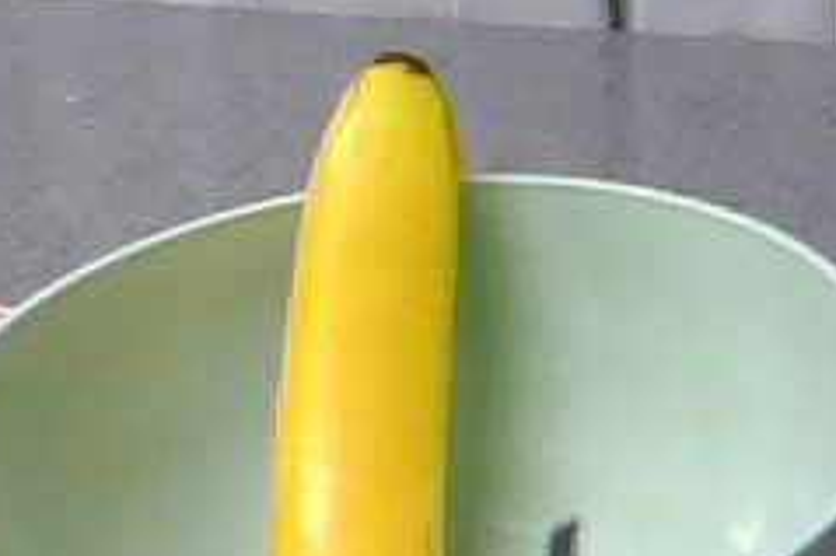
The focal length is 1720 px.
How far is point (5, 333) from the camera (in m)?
0.382
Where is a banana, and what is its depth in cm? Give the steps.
Location: (362, 438)
Endpoints: (285, 361), (449, 368)
Span in the image = sqrt((449 - 285)^2 + (368 - 361)^2) = 164 px
Real span ≈ 3.8 cm
Distance from the camera = focal length * real span / span in the image = 1720 * 3.8 / 164 = 39.9 cm
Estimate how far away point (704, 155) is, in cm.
69.1
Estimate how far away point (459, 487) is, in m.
0.440
